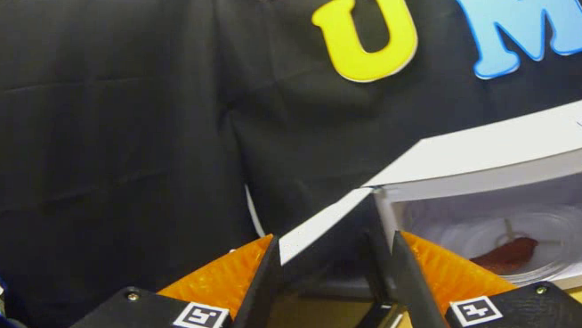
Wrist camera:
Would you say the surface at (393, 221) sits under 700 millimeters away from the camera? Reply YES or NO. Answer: YES.
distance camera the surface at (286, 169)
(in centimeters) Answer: 100.6
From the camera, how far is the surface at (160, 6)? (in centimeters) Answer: 95.9
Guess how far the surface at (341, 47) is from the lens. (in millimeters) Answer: 780
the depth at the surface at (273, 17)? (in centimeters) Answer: 92.1
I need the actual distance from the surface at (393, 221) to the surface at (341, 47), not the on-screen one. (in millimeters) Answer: 653
